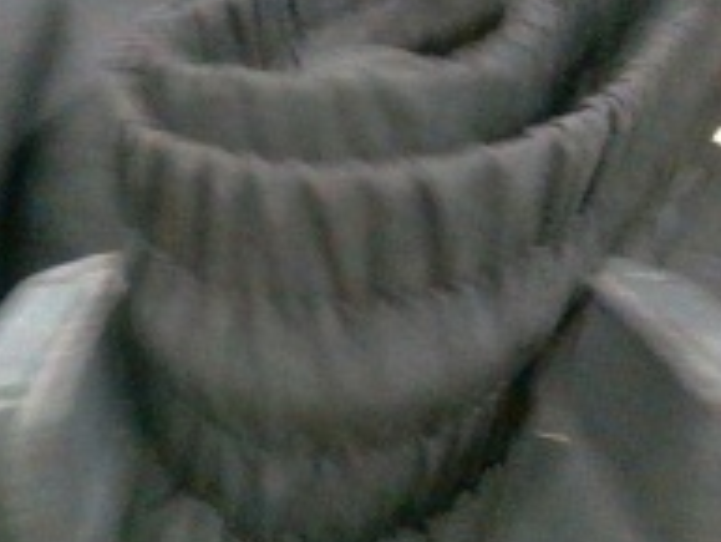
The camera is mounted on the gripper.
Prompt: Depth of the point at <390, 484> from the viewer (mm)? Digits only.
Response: 93

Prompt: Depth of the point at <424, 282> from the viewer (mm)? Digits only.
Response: 88

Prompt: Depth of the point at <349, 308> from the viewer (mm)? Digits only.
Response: 87

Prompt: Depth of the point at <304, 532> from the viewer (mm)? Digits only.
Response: 93

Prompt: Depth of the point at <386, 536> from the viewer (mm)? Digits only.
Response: 97

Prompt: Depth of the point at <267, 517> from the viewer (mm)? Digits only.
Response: 91

